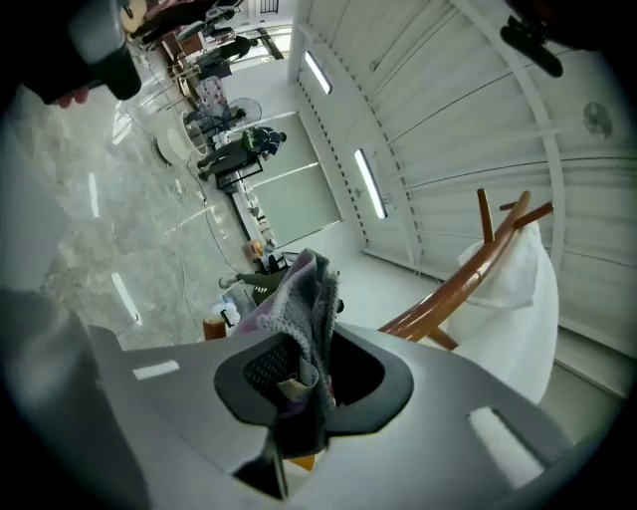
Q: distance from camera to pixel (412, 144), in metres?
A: Approximately 1.502 metres.
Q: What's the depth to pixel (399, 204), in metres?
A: Approximately 2.030 metres.
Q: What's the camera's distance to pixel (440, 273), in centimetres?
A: Approximately 178.0 centimetres.
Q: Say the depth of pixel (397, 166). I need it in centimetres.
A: Approximately 191.1 centimetres.
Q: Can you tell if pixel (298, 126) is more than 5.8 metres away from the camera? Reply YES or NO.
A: NO.
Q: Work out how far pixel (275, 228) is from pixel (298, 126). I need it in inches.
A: Approximately 111.4 inches.
